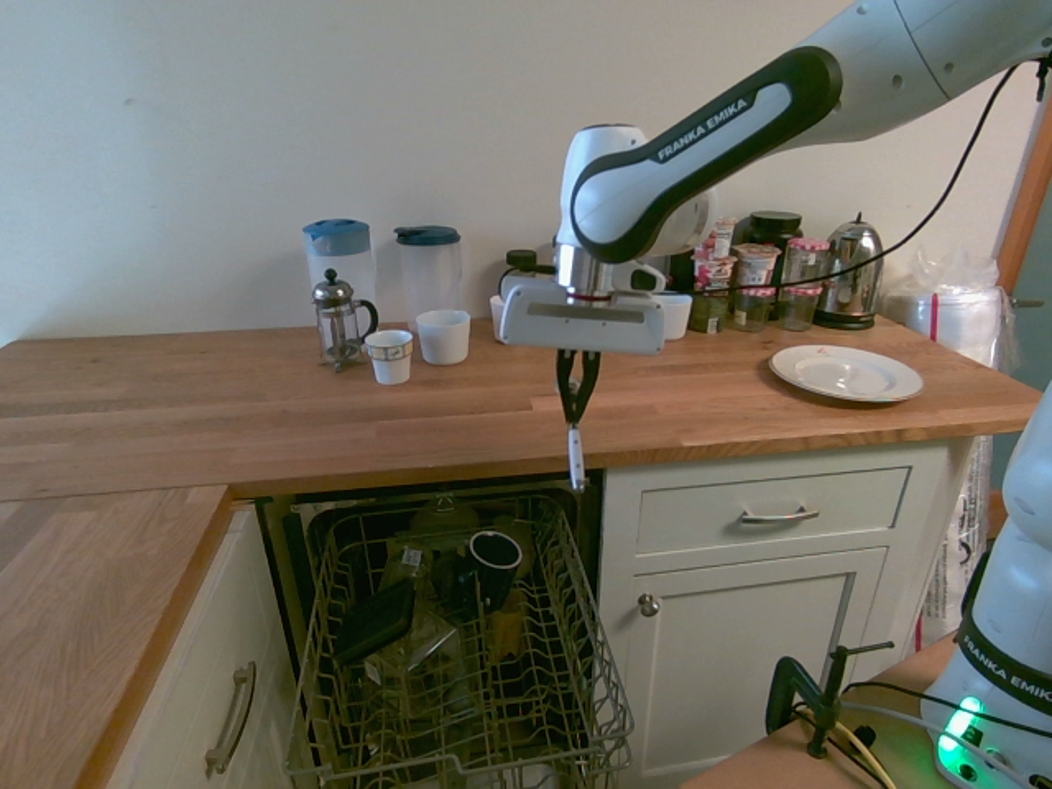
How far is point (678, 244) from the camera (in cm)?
68.2
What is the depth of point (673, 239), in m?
0.67
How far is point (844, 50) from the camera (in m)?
0.52
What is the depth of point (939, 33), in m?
0.48
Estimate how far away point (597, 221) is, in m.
0.62
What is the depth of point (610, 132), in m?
0.71
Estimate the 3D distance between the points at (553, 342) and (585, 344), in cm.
4.1
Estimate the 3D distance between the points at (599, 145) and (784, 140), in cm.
22.4
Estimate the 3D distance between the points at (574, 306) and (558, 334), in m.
0.04
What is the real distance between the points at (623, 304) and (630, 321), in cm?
2.5
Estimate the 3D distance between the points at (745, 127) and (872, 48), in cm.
10.4
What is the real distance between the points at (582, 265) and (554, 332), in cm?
9.4
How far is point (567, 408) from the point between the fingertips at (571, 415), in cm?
1.8
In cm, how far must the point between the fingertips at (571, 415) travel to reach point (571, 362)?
7.7
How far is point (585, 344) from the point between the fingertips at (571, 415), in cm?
10.4
